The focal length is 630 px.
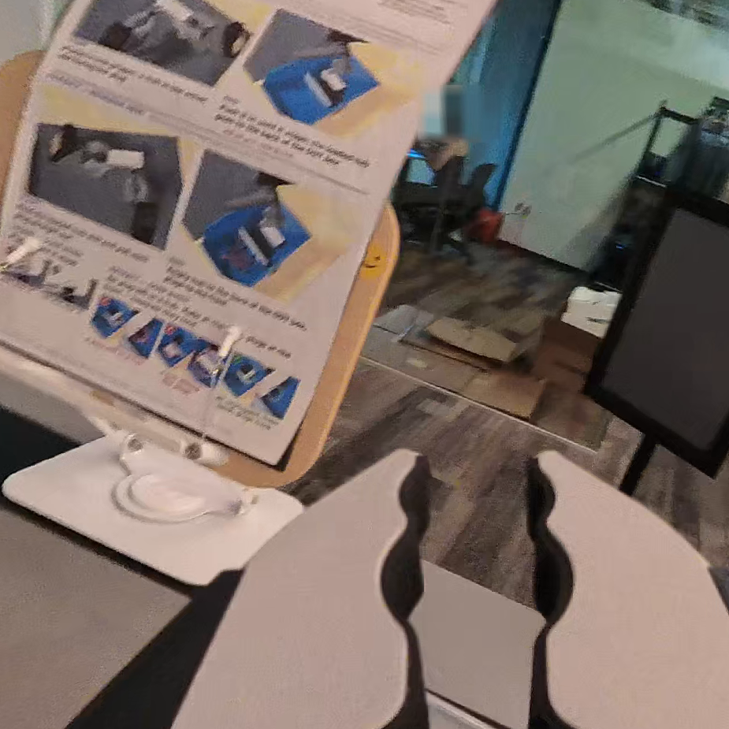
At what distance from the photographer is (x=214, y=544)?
1.947 ft

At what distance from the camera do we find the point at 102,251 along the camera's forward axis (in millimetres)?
545

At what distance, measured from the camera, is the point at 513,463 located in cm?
248.4

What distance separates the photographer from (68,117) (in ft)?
1.84

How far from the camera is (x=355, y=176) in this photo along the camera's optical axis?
1.591 feet

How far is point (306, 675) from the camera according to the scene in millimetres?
74

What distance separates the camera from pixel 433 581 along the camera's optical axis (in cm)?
60.4

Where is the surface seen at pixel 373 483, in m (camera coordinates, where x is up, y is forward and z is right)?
(-0.023, 0.115, 0.003)

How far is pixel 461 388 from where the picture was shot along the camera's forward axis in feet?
10.21

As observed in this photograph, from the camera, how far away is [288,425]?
0.47 meters
